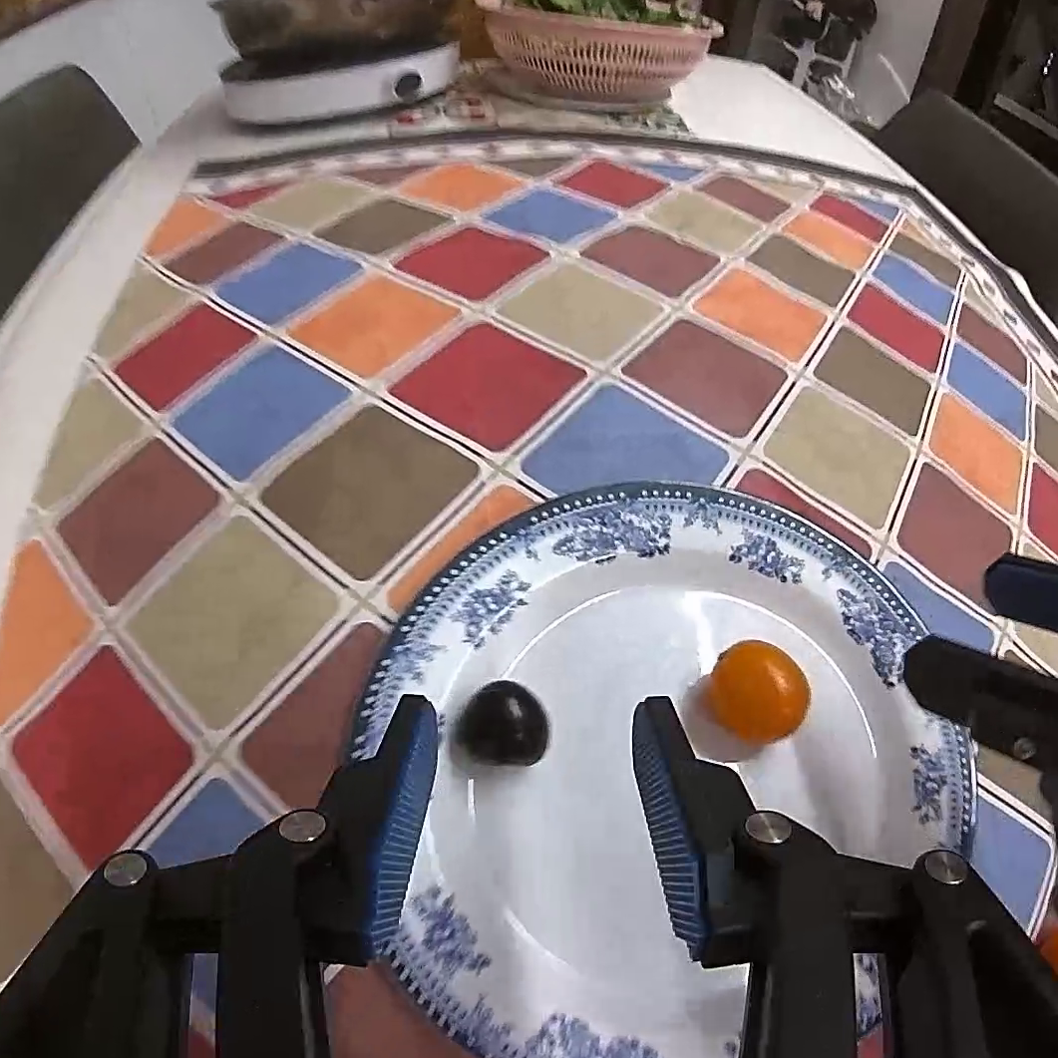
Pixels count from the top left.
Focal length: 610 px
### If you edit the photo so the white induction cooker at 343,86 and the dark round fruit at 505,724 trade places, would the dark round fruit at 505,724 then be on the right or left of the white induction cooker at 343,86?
left

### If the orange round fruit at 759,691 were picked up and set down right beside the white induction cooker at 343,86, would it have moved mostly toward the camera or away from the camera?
away from the camera

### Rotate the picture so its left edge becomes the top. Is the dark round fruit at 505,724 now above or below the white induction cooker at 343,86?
below

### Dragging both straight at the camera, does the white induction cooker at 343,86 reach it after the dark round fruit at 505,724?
yes

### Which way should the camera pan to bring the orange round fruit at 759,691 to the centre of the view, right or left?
right

